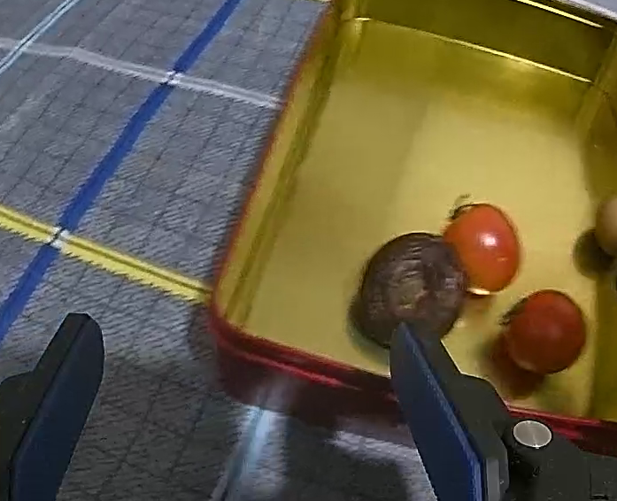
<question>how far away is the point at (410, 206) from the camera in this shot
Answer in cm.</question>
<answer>Approximately 23.4 cm</answer>
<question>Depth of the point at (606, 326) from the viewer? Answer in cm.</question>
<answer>Approximately 20.9 cm</answer>
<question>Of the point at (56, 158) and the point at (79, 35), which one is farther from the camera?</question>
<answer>The point at (79, 35)</answer>
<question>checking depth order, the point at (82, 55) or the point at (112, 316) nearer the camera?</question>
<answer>The point at (112, 316)</answer>
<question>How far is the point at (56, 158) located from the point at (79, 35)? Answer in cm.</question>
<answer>Approximately 10.1 cm</answer>
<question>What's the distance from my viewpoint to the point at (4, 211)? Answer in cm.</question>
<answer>Approximately 21.2 cm</answer>
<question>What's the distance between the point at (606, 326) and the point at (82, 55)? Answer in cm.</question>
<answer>Approximately 30.1 cm</answer>
